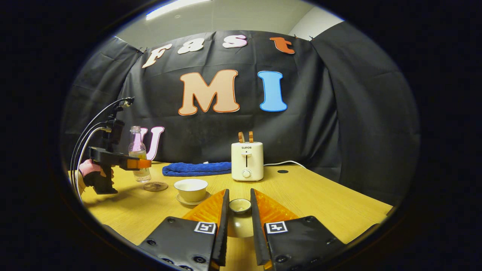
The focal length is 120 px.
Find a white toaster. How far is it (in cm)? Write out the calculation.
Location: (246, 151)
Edge pixels: (231, 161), (263, 161)
Size in the image = 263 - 231 = 32 px
Actual size ~ 12.6 cm
Depth = focal length * actual size / size in the image = 120 * 12.6 / 32 = 47.2 cm
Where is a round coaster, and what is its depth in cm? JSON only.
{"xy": [154, 186], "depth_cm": 31.6}
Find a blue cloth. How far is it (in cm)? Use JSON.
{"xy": [178, 169], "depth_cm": 50.6}
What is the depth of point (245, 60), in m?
0.701
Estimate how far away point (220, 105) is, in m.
0.699
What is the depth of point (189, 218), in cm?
7.2
